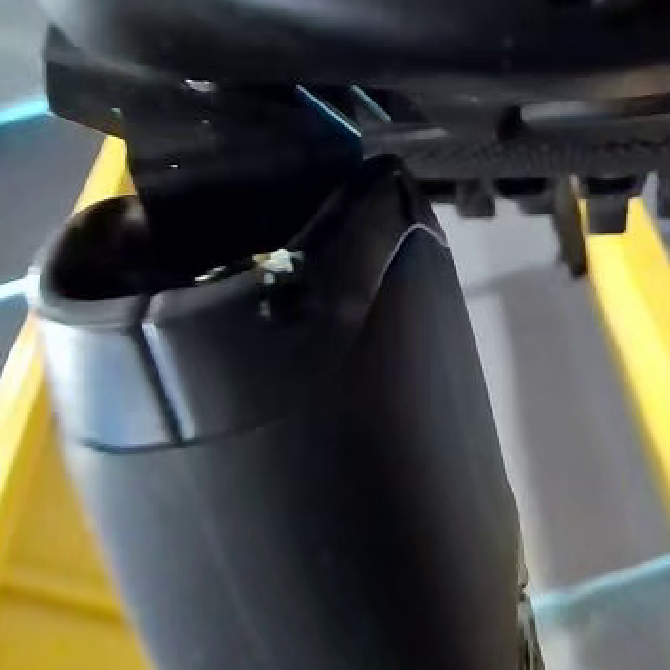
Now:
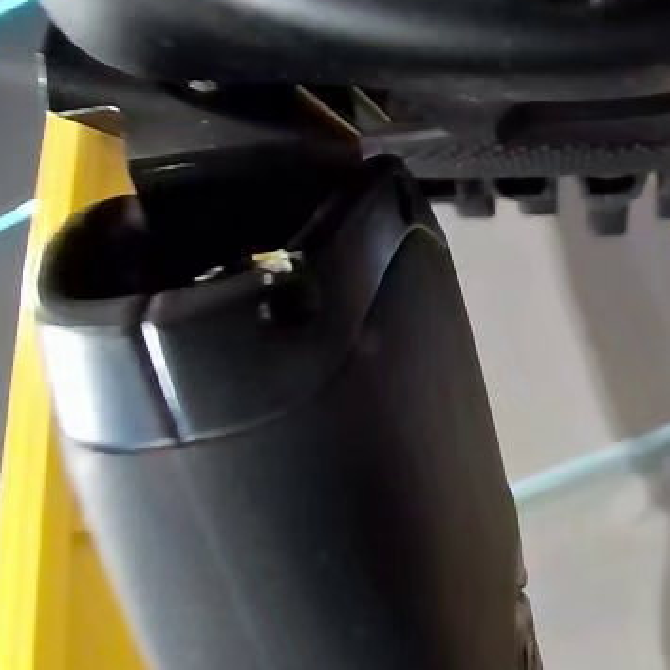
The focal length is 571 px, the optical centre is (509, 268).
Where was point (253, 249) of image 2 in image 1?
on the gripper
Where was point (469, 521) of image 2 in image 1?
on the gripper
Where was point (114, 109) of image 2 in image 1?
on the gripper
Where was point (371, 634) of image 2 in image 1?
on the gripper
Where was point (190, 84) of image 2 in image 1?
on the gripper
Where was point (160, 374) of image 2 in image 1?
moved
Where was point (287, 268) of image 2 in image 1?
on the gripper
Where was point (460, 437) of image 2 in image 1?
on the gripper
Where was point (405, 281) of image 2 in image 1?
on the gripper
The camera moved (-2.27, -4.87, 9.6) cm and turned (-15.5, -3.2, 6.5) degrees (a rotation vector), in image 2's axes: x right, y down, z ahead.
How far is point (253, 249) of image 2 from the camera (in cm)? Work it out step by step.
Same point in image 1: it moves with the camera, so can't triangulate
Estimated depth: about 6.8 cm
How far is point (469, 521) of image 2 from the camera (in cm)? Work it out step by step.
Same point in image 1: it moves with the camera, so can't triangulate
Estimated depth: about 7.6 cm
